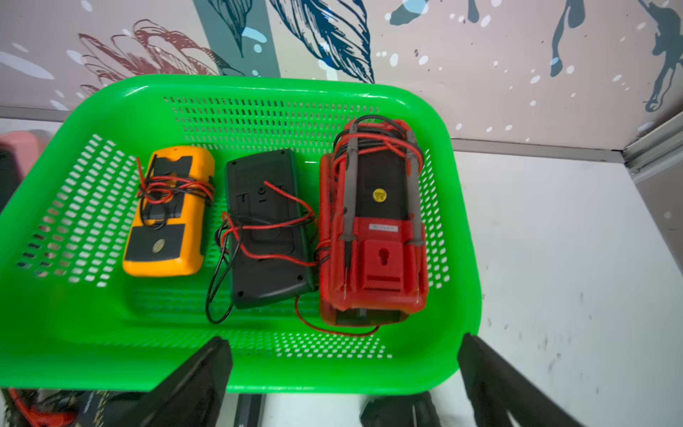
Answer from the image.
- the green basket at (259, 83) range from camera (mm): 263
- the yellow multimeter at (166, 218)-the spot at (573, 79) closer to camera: yellow multimeter at (166, 218)
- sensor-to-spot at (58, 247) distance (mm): 201
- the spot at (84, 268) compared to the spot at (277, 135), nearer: spot at (84, 268)
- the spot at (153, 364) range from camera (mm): 155
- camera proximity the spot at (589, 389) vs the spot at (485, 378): spot at (485, 378)
